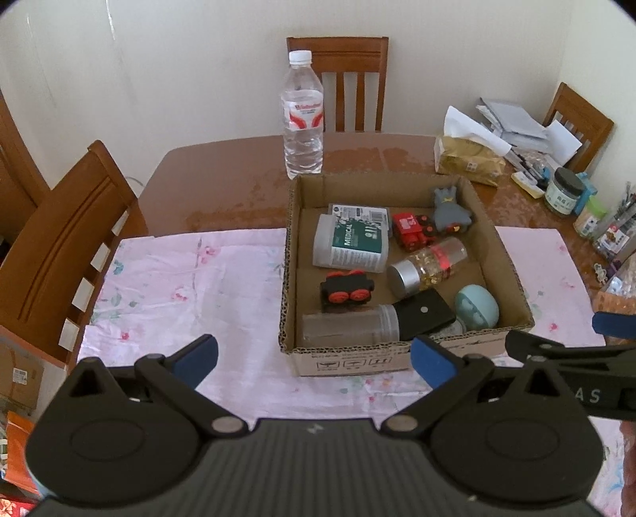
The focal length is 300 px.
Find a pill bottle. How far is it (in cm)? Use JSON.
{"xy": [429, 264], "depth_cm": 30.3}
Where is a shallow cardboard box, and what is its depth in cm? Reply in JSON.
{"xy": [349, 362], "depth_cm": 25.7}
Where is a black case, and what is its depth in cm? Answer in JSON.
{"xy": [425, 318], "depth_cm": 29.4}
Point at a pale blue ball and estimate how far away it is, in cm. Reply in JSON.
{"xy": [477, 308], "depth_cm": 29.4}
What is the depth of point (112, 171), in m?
0.455
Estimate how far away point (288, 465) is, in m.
0.047
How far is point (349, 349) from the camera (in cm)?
23.4
